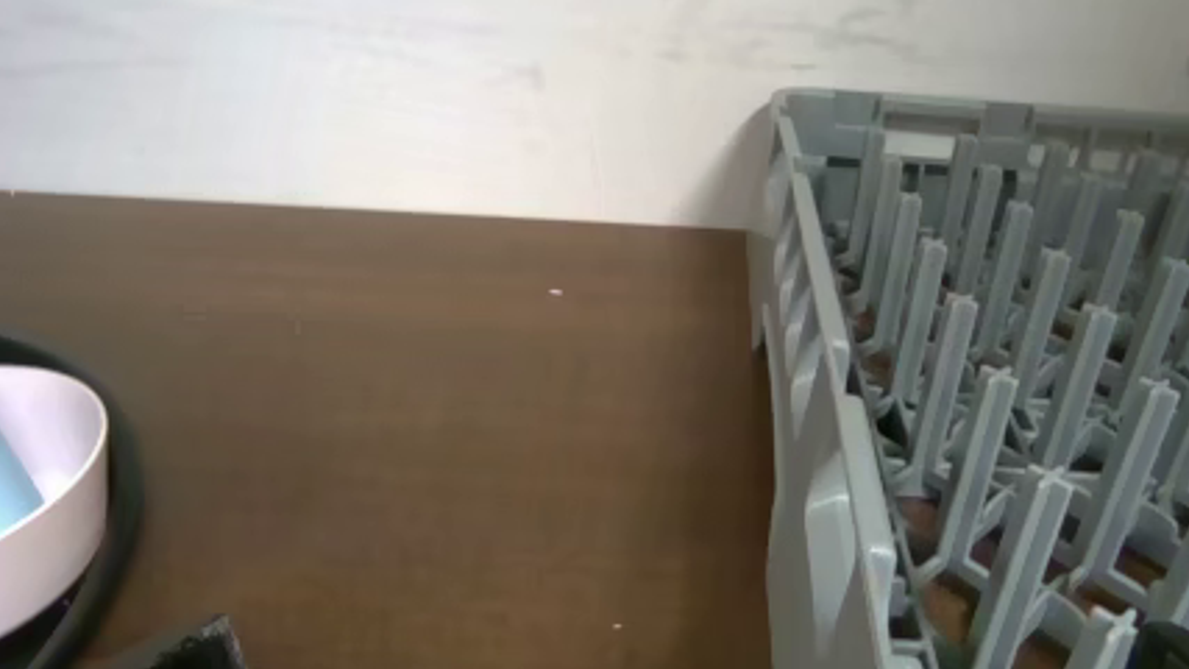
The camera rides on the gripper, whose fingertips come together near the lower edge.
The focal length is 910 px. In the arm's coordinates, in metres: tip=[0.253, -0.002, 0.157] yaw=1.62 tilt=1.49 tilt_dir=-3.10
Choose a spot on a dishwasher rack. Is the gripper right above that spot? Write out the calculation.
Dishwasher rack: at (1154, 347)
Where the gripper would land: below the image
Offset right in the image: about 0.227 m
Offset up in the image: about 0.293 m
Image right, in the arm's axes = (cos(yaw), sin(yaw)) = (cos(1.62), sin(1.62)) = (-0.049, 0.999)
Image up, in the arm's axes = (-sin(yaw), cos(yaw)) = (-0.999, -0.049)
Move = offset right * image right + offset up * image up = 0.227 * (-0.049, 0.999) + 0.293 * (-0.999, -0.049) = (-0.304, 0.212) m
Target = tip + move = (0.253, -0.002) + (-0.304, 0.212) = (-0.051, 0.210) m
Distance to move = sqrt((-0.304)^2 + 0.212^2) = 0.371 m
Lined up (within 0.02 m)? 0.371 >= 0.02, so no
